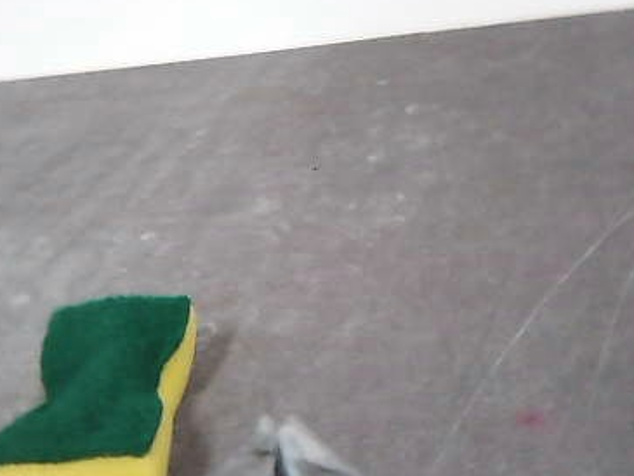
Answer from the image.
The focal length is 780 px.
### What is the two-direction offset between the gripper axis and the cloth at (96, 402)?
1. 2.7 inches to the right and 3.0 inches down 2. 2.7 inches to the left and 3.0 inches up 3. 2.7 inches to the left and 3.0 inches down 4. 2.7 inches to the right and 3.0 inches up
3

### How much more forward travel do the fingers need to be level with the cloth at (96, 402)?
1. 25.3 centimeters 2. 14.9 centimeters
2

